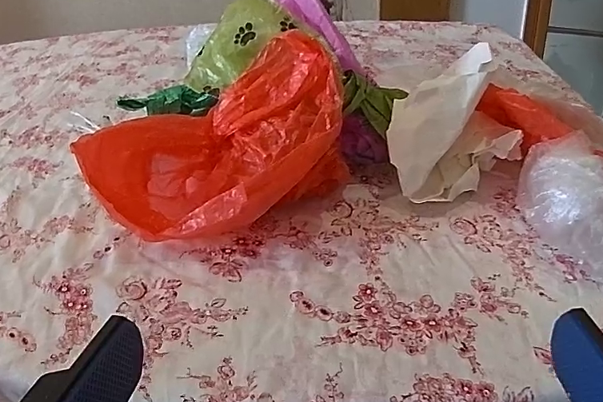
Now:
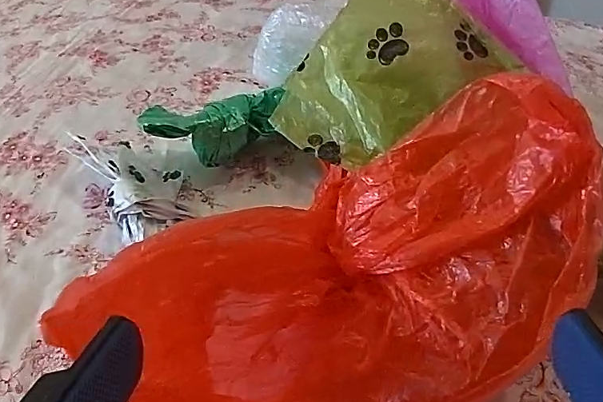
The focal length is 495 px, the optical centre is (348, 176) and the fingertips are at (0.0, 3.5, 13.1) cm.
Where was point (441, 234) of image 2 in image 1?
[256, 111]
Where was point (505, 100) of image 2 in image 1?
[287, 46]
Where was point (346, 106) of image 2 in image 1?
[223, 70]
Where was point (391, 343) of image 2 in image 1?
[233, 165]
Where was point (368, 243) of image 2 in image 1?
[222, 121]
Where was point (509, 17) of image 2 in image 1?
[304, 8]
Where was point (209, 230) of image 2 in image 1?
[147, 121]
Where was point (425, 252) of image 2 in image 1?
[248, 119]
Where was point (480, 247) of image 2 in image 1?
[275, 115]
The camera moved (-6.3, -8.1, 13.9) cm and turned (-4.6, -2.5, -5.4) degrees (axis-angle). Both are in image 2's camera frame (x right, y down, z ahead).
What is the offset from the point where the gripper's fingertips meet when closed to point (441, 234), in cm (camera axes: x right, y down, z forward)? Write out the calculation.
Same point in image 1: (256, 111)
Lens distortion: small
Without the rotation = (256, 111) rotated by (4.6, 2.5, 5.4) degrees = (285, 63)
Disparity in y = 63 - 234 = -171 px
Pixels from centre = 63 - 176 = -113 px
Depth = (focal length * move down - pixels from centre * move ahead) / disparity = (495 * (-8.1) - (-113) * 13.9) / (-171) = (-4009.5 - (-1570.7)) / (-171) = -2438.8 / (-171) = 14.3 cm
Right of the camera = (x - centre x) * depth / focal length = (441 - 348) * 14.3 / 495 = 2.7 cm
Down from the camera = (y - centre y) * depth / focal length = (234 - 176) * 14.3 / 495 = 1.7 cm
Offset = (right, down, depth) - fingertips = (2.7, 1.7, 14.3) - (0.0, 3.5, 13.1) = (2.7, -1.8, 1.2) cm
Between the fingers? no
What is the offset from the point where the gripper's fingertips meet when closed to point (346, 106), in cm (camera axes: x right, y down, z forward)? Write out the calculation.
Same point in image 1: (223, 70)
Lens distortion: too large to triangulate
Depth ~ 18.0 cm
Right of the camera = (x - centre x) * depth / focal length = (346 - 348) * 18.0 / 495 = -0.1 cm
Down from the camera = (y - centre y) * depth / focal length = (106 - 176) * 18.0 / 495 = -2.5 cm
Offset = (right, down, depth) - fingertips = (-0.1, -2.5, 18.0) - (0.0, 3.5, 13.1) = (-0.1, -6.0, 4.9) cm
Between the fingers? no
